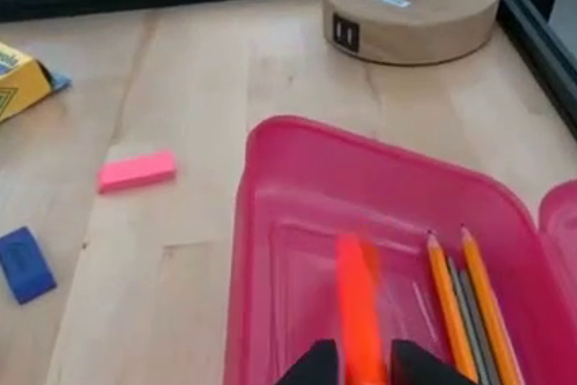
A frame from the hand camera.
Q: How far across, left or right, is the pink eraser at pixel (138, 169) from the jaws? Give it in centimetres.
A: 11.7 centimetres left
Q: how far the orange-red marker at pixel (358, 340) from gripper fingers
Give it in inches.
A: 0.2 inches
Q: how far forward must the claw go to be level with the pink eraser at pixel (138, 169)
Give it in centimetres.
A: 23.1 centimetres
